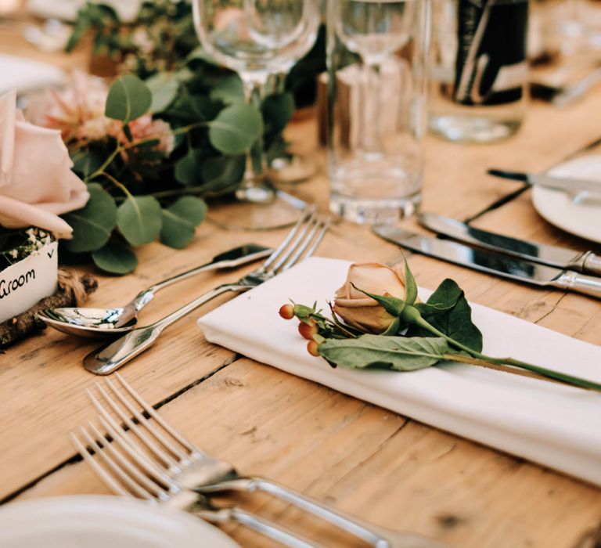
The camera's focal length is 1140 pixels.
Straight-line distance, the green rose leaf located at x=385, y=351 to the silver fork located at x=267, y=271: 160 mm.
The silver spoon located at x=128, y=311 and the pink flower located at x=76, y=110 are 199 mm apart.
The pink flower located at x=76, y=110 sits 816 mm from the camera.
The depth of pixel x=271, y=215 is 848 mm.
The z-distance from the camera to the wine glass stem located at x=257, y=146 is 883 mm.
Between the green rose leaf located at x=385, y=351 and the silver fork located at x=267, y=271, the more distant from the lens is the silver fork.
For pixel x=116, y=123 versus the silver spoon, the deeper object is pixel x=116, y=123.
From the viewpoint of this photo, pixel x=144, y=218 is 768 mm away.
